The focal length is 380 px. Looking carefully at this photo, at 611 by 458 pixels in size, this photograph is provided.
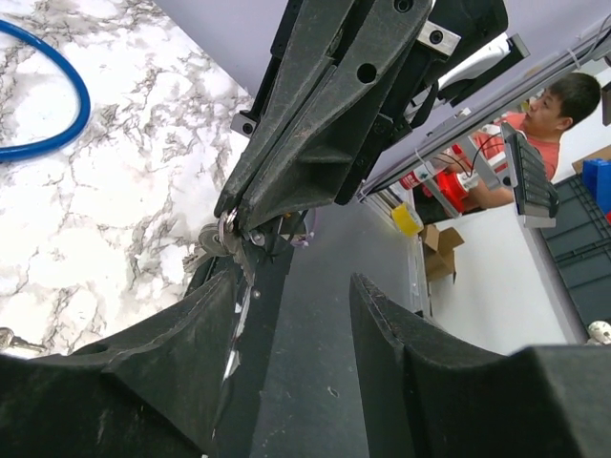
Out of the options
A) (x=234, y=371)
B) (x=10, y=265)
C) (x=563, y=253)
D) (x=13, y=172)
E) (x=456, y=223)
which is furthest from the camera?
(x=456, y=223)

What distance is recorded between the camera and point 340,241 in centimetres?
80.1

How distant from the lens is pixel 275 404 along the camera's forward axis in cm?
49.5

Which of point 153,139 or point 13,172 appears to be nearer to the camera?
point 13,172

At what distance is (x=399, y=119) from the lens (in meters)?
0.189

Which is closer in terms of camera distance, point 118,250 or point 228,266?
point 118,250

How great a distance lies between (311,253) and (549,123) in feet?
4.935

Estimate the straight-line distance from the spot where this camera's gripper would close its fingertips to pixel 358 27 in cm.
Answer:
10.8

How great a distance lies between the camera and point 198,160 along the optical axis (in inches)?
23.51

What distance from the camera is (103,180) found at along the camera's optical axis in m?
0.459

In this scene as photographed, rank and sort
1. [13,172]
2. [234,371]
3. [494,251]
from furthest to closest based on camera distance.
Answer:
[494,251]
[234,371]
[13,172]

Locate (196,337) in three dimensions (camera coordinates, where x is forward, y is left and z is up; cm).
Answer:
(9.3, 2.8, -2.6)

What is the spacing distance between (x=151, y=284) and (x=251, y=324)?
15.1 cm

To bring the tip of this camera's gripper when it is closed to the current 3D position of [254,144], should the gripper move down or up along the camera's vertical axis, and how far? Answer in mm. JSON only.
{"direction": "up", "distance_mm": 50}

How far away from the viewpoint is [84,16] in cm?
55.8

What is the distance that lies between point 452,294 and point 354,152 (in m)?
2.885

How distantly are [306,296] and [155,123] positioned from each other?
1.202 ft

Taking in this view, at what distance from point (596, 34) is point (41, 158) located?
87.3cm

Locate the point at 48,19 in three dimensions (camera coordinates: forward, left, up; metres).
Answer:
(0.507, 0.356, 0.293)

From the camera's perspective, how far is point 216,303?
4.44 inches

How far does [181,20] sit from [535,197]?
2.543ft

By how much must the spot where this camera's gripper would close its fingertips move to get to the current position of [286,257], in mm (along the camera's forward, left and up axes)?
(498, 30, -22)

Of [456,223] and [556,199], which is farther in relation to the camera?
[456,223]

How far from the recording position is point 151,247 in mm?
467

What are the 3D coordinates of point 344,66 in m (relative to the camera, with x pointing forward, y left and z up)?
(0.149, -0.014, 0.067)

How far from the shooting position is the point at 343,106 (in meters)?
0.144

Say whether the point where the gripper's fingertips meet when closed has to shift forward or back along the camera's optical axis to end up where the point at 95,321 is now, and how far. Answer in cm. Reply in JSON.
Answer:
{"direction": "forward", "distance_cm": 23.2}
